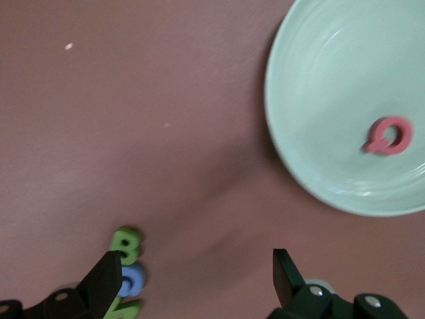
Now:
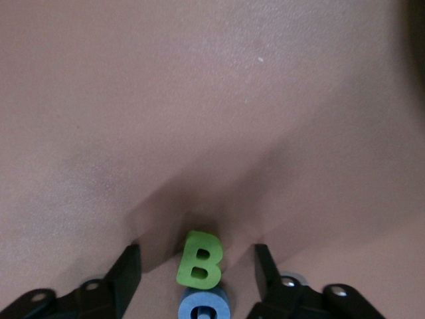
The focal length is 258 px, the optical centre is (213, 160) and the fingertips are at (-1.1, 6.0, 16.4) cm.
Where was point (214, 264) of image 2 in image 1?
[132, 250]
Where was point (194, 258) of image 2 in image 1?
[118, 245]
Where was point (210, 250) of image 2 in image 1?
[129, 240]
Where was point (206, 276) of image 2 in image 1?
[126, 256]
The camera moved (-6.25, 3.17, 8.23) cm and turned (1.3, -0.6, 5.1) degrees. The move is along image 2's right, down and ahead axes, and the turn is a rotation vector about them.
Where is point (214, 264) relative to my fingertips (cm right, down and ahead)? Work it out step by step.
Same point in image 1: (132, 250)
Lens distortion: small
Without the rotation = (132, 250) rotated by (-1.3, 0.6, -5.1) degrees = (143, 263)
Shift in x = 143 - 214 = -71 px
Pixels from centre = 143 - 213 = -70 px
Depth = (focal length · move right - pixels from centre · move ahead) / shift = (258 · (-6.25) - (-70) · 8.23) / (-71) = (-1612.5 - (-576.1)) / (-71) = -1036.4 / (-71) = 14.6 cm
Right of the camera = (x - centre x) · depth / focal length = (214 - 213) · 14.6 / 258 = 0.1 cm
Down from the camera = (y - centre y) · depth / focal length = (264 - 160) · 14.6 / 258 = 5.9 cm
From the fingertips = (right, down, depth) - fingertips = (0.1, 5.9, 14.6) - (-1.1, 6.0, 16.4) = (1.2, -0.1, -1.8) cm
Between the fingers? yes
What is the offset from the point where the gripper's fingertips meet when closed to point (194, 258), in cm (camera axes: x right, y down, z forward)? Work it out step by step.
Same point in image 1: (118, 245)
Lens distortion: small
Without the rotation = (118, 245) rotated by (-1.3, 0.6, -5.1) degrees = (129, 259)
Shift in x = 129 - 194 = -65 px
Pixels from centre = 129 - 213 = -84 px
Depth = (focal length · move right - pixels from centre · move ahead) / shift = (258 · (-6.25) - (-84) · 8.23) / (-65) = (-1612.5 - (-691.32)) / (-65) = -921.18 / (-65) = 14.2 cm
Right of the camera = (x - centre x) · depth / focal length = (194 - 213) · 14.2 / 258 = -1.0 cm
Down from the camera = (y - centre y) · depth / focal length = (258 - 160) · 14.2 / 258 = 5.4 cm
From the fingertips = (right, down, depth) - fingertips = (-1.0, 5.4, 14.2) - (-1.1, 6.0, 16.4) = (0.1, -0.6, -2.2) cm
Between the fingers? yes
